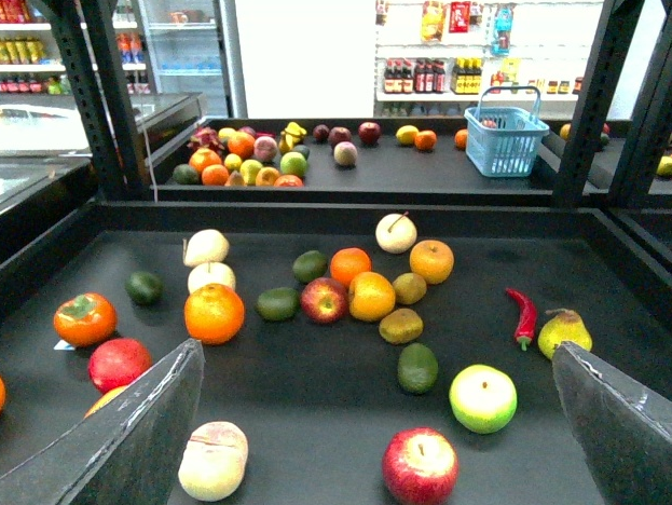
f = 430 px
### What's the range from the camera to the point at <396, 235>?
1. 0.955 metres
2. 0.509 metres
1.

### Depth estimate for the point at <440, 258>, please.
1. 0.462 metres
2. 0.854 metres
2.

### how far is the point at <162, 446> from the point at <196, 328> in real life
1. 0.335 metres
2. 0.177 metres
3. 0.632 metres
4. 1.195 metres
3.

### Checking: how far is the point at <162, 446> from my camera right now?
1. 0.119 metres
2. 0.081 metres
2.

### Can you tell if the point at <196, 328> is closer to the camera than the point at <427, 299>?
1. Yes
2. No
1.

